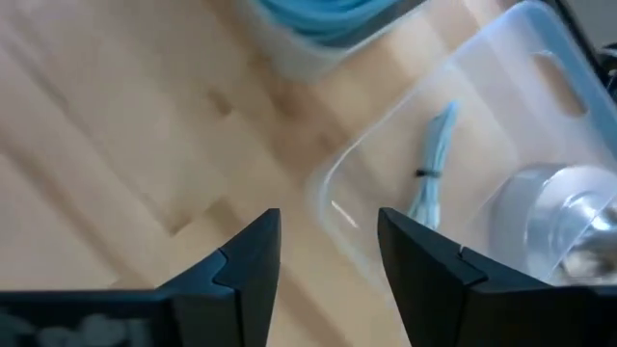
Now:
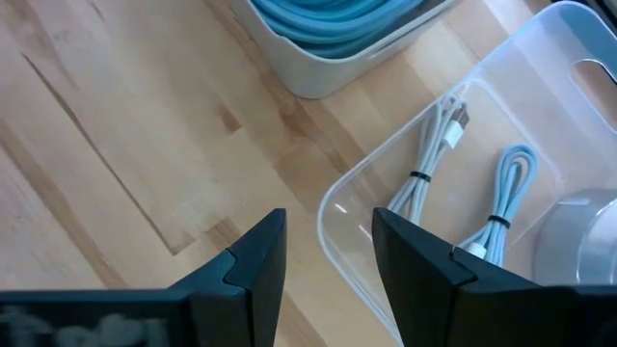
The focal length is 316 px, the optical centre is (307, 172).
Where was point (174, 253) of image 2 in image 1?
[171, 235]
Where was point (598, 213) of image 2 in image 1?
[543, 185]
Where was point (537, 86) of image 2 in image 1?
[500, 71]
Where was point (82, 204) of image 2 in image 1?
[76, 189]
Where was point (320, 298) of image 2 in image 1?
[310, 267]
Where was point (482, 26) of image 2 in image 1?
[455, 14]
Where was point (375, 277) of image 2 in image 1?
[359, 246]
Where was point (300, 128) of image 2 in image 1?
[289, 111]
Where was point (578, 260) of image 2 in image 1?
[527, 225]
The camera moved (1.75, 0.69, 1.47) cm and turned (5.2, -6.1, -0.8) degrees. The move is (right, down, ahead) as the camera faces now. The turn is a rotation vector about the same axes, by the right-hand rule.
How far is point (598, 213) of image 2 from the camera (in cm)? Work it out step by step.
In image 1: (543, 185)
Lens distortion: small
With the camera's turn undone = (543, 185) rotated by (-5.2, 6.1, 0.8) degrees = (602, 220)
Parallax in y = 220 - 213 = 7 px, too small to triangulate
Depth ≈ 21.3 cm
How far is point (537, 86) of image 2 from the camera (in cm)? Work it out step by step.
In image 1: (500, 71)
Lens distortion: small
With the camera's turn undone = (500, 71) rotated by (-5.2, 6.1, 0.8) degrees = (545, 99)
Parallax in y = 99 - 86 = 13 px
Pixels from centre = 99 - 172 = -73 px
Depth = (focal length · move down - pixels from centre · move ahead) / parallax = (316 · 0.69 - (-73) · 1.47) / 13 = (218.04 - (-107.31)) / 13 = 325.35 / 13 = 25.0 cm
